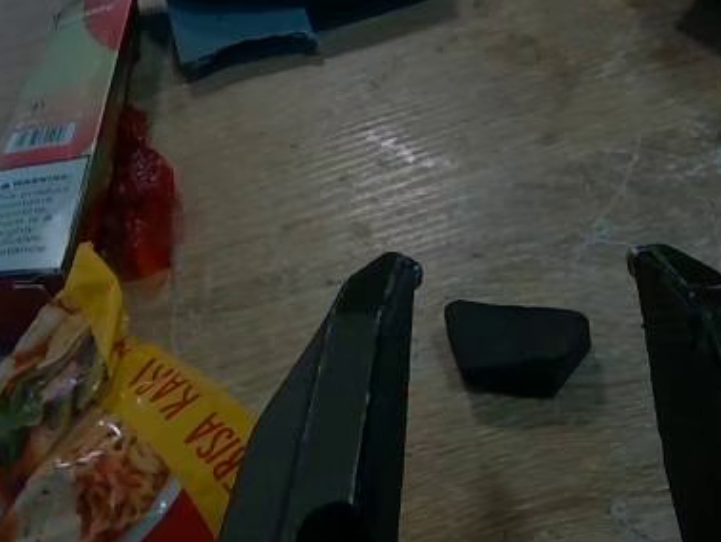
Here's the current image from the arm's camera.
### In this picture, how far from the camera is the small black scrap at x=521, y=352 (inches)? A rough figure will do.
7 inches

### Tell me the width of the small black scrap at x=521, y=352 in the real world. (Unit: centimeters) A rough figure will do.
2 centimeters

